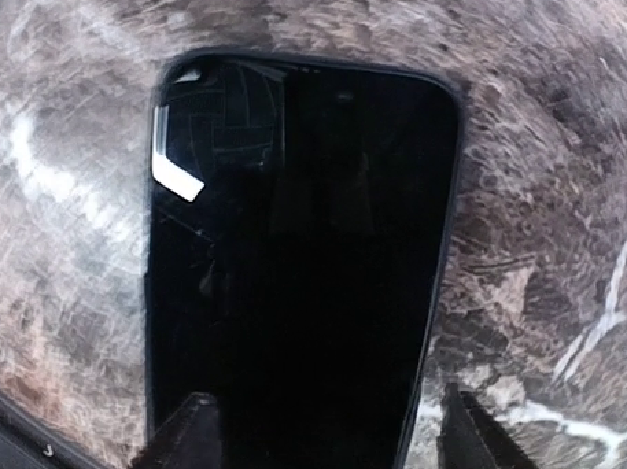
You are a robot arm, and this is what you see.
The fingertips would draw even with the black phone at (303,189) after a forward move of 5.0cm.
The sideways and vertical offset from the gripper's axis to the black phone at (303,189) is 0.7cm left and 3.0cm up.
